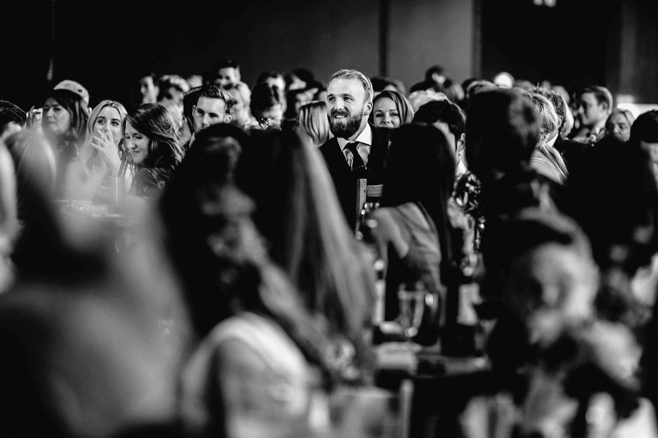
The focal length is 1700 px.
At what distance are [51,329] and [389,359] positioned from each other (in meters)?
1.33

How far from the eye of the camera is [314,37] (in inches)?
849

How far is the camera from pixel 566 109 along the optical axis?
12.0 metres

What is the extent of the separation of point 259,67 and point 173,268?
55.8 ft

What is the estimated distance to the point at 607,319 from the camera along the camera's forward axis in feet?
15.7

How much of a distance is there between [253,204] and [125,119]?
528 cm

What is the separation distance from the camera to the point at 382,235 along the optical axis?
618 cm

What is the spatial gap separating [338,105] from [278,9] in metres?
11.3

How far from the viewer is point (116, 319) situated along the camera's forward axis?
445 centimetres

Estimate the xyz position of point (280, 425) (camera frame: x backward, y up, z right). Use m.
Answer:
(-3.70, -0.45, -0.11)

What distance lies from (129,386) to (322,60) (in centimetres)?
1763

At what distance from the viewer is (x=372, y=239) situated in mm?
6309

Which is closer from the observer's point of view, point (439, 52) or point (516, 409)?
point (516, 409)

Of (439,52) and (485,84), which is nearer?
(485,84)

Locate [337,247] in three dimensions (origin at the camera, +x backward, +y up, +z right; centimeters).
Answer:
(-436, -7, 2)

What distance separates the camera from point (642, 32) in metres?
28.4

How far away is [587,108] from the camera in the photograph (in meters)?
13.0

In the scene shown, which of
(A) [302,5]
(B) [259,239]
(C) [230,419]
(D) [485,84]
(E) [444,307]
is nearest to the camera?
(C) [230,419]

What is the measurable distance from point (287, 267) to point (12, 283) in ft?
2.66

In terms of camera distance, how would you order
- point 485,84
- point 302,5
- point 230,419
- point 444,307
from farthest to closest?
point 302,5 → point 485,84 → point 444,307 → point 230,419

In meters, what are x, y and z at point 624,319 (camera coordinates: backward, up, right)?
(-4.84, -0.29, 0.84)

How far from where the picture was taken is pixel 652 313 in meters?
5.04

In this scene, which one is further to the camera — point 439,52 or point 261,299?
point 439,52
